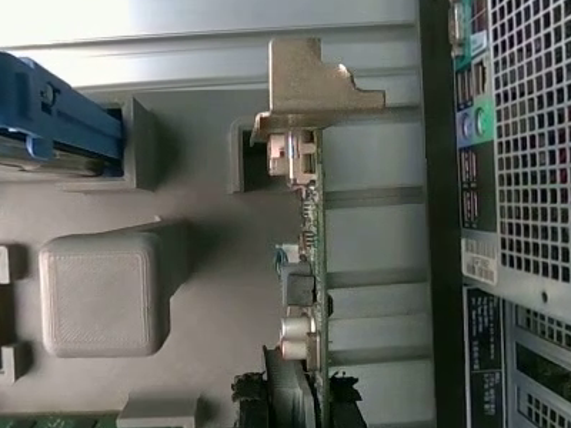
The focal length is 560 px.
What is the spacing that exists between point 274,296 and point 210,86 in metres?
0.106

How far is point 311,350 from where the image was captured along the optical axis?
0.484ft

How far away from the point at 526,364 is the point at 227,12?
21.3 cm

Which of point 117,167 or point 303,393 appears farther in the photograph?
point 117,167

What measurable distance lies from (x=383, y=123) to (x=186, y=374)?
0.511ft

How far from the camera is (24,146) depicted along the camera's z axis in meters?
0.140

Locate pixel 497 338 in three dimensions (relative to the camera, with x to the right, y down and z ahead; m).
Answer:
(0.100, 0.059, 0.267)

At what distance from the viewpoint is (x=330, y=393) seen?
0.141 m

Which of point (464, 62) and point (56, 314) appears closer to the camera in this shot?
point (56, 314)

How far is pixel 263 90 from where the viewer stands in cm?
27.0

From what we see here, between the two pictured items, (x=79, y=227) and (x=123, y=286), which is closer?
(x=123, y=286)

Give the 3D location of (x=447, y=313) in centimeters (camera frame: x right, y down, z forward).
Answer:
(7.6, 4.7, 26.7)

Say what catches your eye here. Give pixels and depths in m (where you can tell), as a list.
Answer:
- grey holder block [244, 156]: 0.237 m
- gpu [304, 256]

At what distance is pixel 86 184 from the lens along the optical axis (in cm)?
23.5

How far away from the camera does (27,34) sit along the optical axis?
0.269 meters

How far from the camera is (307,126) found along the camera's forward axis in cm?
13.2

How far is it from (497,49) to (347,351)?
15.4cm

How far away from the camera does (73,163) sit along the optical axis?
19.6 cm
